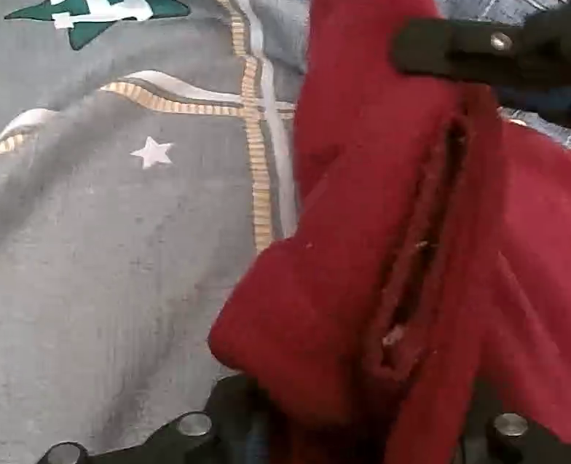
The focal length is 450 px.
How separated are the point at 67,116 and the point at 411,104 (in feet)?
0.40

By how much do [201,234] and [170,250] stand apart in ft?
0.04

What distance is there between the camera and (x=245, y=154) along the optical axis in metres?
0.18

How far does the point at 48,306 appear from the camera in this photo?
0.12 m

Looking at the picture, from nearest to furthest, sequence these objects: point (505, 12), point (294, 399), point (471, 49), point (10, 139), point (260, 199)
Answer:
point (294, 399), point (471, 49), point (10, 139), point (260, 199), point (505, 12)

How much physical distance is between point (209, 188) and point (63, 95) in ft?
0.23

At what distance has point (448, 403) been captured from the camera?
7.5 cm

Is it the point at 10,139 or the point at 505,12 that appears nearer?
the point at 10,139

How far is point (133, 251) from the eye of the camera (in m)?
0.14

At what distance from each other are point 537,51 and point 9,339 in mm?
159

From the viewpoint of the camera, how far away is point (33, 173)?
0.444 ft

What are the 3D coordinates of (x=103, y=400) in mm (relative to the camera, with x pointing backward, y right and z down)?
(-111, -51, 46)

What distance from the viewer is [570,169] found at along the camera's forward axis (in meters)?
0.23

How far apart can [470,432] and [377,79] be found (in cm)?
9.8

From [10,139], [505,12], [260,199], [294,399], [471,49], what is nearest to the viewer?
[294,399]

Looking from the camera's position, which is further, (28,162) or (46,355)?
(28,162)

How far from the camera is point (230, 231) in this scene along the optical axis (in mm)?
158

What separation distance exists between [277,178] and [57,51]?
0.13 m

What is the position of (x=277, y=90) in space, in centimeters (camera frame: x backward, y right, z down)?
(-21.5, -0.5, -6.9)

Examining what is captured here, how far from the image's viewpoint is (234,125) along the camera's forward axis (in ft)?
0.62

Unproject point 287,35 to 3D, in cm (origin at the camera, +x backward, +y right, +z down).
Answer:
(-22.0, -0.2, -10.3)

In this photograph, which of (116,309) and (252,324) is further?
(116,309)

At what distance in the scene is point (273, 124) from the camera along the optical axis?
19.9cm
